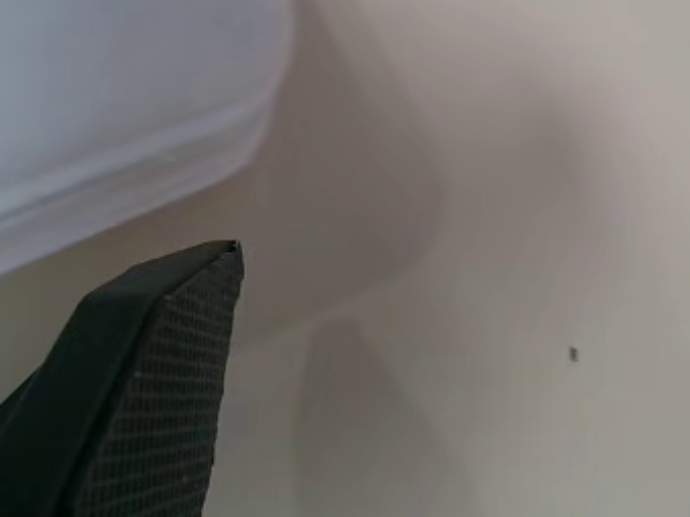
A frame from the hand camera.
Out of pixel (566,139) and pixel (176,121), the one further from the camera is pixel (566,139).
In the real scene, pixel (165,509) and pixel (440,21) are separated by 9.4 centimetres, point to point.
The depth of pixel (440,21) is 13.7 centimetres.
